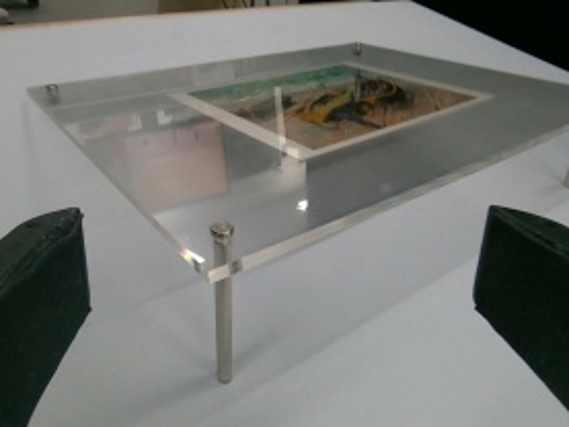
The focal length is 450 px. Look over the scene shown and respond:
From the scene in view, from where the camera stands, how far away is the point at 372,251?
0.253 meters

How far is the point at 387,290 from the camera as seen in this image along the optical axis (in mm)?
233

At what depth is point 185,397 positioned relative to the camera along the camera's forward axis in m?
0.168

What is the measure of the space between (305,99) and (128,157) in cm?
13.2

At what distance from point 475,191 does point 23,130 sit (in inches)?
11.91

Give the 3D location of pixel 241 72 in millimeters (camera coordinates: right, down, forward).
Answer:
(-34, -111, 346)

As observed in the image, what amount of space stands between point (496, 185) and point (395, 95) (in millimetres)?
99

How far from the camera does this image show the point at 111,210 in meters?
0.231

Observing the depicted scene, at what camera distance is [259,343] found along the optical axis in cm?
19.3

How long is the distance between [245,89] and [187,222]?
0.572ft

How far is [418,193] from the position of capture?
18.9 centimetres

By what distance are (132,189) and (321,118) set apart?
12.6cm

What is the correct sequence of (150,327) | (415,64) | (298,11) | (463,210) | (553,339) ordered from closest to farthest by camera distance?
(553,339) < (150,327) < (463,210) < (415,64) < (298,11)

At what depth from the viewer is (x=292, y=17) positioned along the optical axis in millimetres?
516

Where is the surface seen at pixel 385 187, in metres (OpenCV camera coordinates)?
(0.040, -0.011, 0.186)

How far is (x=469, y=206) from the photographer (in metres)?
0.306

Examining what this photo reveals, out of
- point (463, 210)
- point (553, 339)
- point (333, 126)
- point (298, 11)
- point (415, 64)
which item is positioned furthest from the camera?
point (298, 11)

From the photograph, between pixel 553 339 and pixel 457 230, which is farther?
pixel 457 230

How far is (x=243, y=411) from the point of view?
169mm

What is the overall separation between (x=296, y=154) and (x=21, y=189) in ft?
0.491

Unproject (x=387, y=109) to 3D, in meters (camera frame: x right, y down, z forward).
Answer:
(0.061, -0.063, 0.276)

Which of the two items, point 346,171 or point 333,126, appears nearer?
point 346,171

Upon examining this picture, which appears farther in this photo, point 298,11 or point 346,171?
point 298,11
